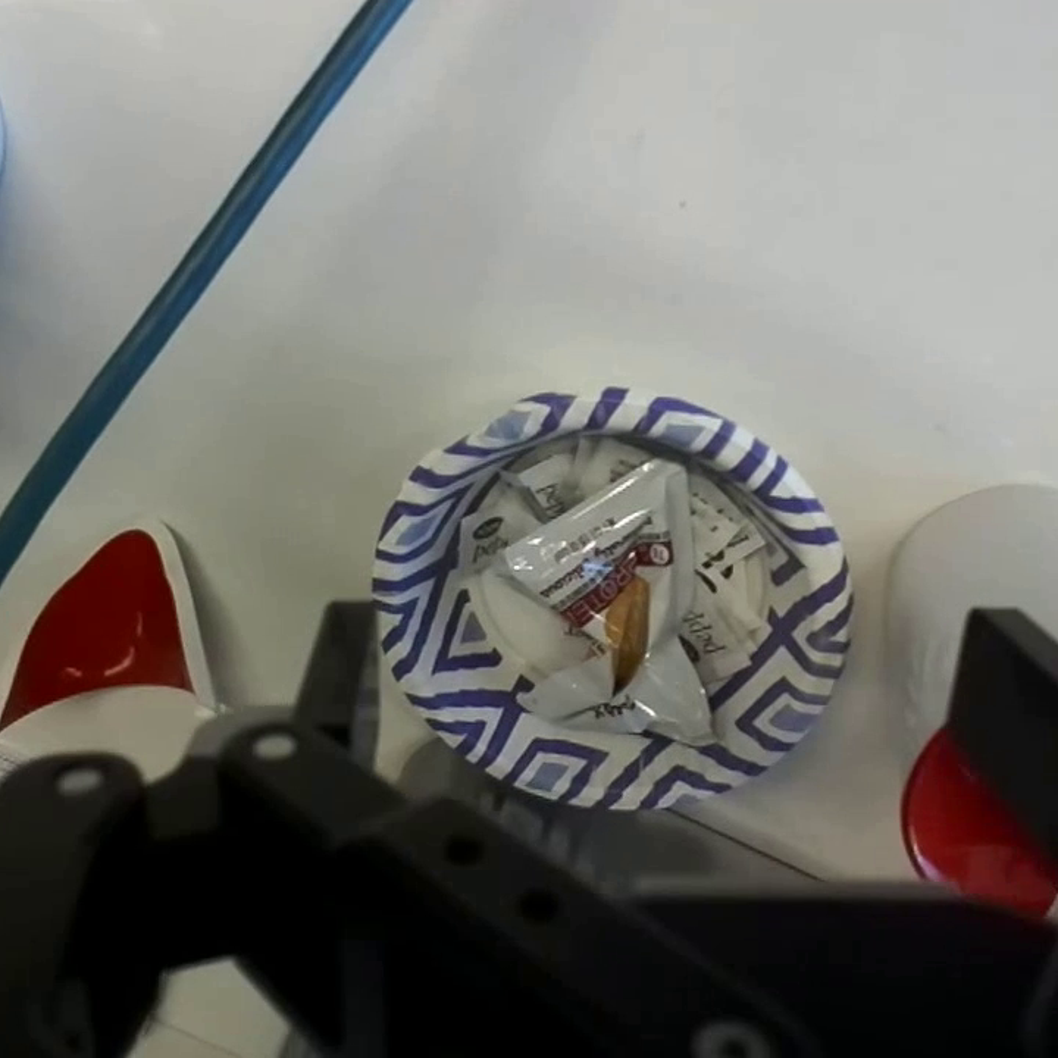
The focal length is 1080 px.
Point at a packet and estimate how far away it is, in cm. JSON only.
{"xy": [600, 563], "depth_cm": 34.2}
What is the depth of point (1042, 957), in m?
0.087
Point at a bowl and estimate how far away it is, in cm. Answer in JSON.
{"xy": [462, 670], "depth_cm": 37.4}
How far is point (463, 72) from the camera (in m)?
0.308
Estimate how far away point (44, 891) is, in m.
0.092
